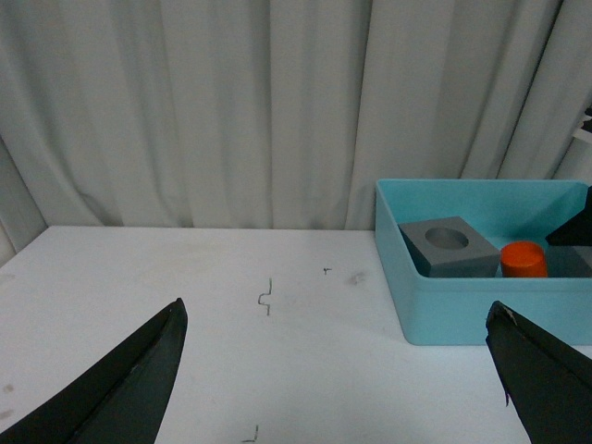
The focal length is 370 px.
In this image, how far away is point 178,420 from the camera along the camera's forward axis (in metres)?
0.345

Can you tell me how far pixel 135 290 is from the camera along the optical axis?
1.645 feet

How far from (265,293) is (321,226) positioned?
17.5 centimetres

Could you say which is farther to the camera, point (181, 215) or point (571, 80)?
point (181, 215)

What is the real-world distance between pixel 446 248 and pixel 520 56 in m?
0.258

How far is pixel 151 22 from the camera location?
1.497 feet

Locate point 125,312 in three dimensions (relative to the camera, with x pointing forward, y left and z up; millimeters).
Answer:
(469, 217, -108)

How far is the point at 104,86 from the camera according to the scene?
48.3cm

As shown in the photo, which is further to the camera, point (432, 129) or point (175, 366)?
point (432, 129)

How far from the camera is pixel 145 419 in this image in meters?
0.080

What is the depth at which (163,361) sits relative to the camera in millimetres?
86

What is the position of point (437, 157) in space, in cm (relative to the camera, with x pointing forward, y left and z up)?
(54.5, -21.1, 10.3)

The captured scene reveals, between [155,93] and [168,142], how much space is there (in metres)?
0.071

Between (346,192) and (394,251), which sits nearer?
(394,251)

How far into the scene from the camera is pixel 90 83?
48.1cm

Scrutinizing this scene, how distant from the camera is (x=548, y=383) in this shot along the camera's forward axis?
79mm

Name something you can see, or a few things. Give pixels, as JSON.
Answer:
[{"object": "box", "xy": [481, 310]}]

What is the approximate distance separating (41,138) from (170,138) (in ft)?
0.606
